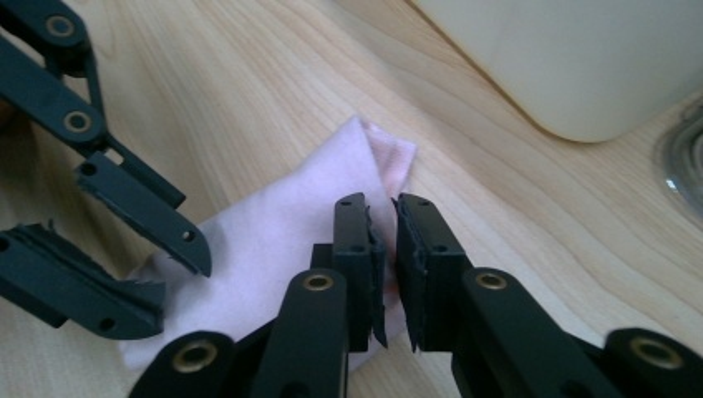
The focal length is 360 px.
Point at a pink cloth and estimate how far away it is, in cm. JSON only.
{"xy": [262, 234], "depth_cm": 11.4}
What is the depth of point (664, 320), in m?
0.12
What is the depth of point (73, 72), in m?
0.09
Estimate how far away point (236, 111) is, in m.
0.16
